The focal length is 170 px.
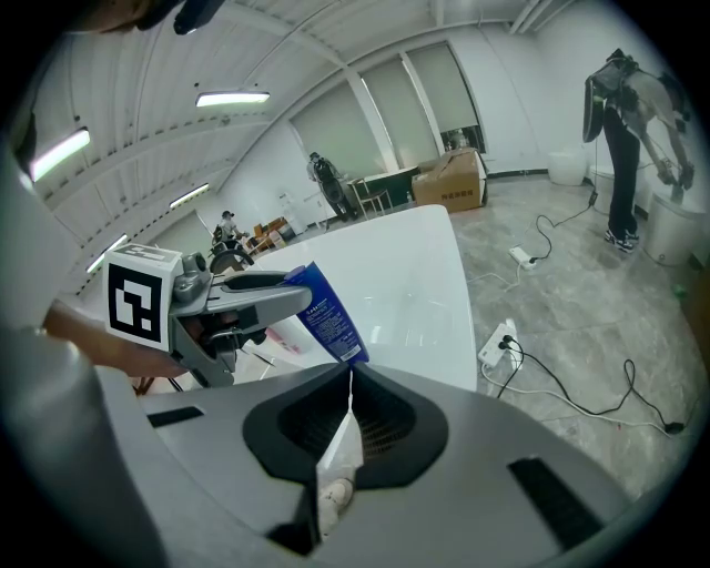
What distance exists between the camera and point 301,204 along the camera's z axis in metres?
3.991

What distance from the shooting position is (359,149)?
111.33 inches

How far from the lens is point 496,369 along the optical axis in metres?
0.535

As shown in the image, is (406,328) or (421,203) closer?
(406,328)

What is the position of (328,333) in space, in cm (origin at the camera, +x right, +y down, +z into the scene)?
(-3.2, 6.5, 19.9)

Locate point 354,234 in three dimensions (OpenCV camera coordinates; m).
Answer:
(-0.004, -0.230, 0.825)

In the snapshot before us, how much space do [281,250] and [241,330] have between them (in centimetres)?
121.6

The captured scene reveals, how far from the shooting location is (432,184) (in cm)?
160.9

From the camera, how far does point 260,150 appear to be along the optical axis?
319.4 cm

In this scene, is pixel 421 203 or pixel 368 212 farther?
pixel 368 212

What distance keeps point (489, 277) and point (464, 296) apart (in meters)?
0.908

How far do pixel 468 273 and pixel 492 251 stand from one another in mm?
322

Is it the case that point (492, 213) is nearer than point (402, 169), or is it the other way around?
point (492, 213)

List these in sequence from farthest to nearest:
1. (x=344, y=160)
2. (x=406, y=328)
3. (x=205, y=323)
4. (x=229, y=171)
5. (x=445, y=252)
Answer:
(x=229, y=171)
(x=344, y=160)
(x=445, y=252)
(x=406, y=328)
(x=205, y=323)

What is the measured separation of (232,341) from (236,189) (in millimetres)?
5994

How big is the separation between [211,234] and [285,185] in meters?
3.358

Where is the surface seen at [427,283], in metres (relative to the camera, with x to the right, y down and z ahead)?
(0.167, 0.007, 0.367)

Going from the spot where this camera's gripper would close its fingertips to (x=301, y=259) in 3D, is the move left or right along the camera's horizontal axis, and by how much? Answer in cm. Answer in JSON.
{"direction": "left", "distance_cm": 31.3}

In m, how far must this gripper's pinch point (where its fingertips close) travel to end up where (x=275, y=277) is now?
0.137

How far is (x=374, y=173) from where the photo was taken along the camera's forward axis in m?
3.079

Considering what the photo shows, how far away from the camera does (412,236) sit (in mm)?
568

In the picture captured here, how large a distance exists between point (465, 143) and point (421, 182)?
2.406ft

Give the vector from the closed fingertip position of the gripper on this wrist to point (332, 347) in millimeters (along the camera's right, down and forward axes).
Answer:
(-23, 35, 101)

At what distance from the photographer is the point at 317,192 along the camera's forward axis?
3189mm

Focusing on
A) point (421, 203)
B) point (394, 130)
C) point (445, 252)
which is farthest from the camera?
point (394, 130)

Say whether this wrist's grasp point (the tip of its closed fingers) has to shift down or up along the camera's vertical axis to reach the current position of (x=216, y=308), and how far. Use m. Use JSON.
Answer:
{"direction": "up", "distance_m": 0.029}

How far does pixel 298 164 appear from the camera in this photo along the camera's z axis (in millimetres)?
3294
